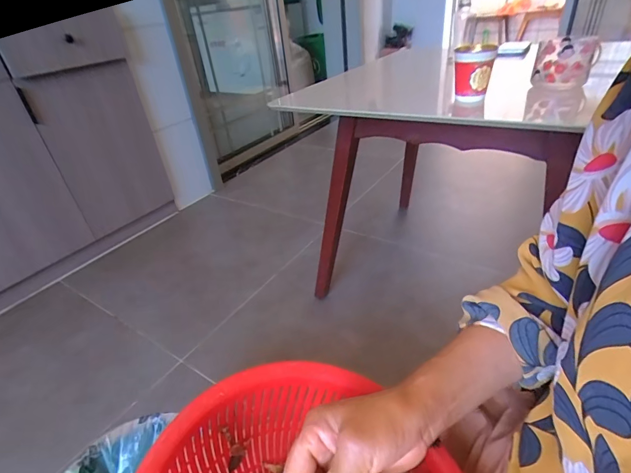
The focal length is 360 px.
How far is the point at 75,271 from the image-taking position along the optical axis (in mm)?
1372

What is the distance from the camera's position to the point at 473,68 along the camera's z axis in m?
0.60

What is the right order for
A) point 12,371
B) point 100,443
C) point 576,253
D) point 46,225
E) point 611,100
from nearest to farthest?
1. point 611,100
2. point 576,253
3. point 100,443
4. point 12,371
5. point 46,225

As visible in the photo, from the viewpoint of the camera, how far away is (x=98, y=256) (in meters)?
1.44

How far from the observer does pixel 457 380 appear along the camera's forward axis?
299mm

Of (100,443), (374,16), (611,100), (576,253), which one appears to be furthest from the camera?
(374,16)

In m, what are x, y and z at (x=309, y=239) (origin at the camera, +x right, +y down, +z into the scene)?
(-0.024, 0.011, 1.449)

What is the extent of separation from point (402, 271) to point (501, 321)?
3.010 feet

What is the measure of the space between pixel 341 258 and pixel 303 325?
0.30 m

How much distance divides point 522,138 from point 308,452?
633 mm

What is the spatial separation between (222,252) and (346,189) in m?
0.64

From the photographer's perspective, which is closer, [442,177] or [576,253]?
[576,253]

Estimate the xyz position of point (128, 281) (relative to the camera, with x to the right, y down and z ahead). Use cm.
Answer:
(-65.3, 15.7, 126.0)

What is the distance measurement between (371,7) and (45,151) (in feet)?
6.52

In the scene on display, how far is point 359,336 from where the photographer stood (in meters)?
0.98

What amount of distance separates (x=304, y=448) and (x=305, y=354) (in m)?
0.71

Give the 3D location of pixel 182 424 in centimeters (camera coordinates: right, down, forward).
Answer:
(-10.4, 14.8, 28.2)

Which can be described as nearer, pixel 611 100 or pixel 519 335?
pixel 611 100

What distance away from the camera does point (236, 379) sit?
325mm

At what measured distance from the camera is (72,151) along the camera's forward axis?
49.83 inches

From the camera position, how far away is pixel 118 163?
55.16 inches

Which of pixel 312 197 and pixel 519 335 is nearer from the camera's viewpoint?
pixel 519 335

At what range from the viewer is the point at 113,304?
1188 mm
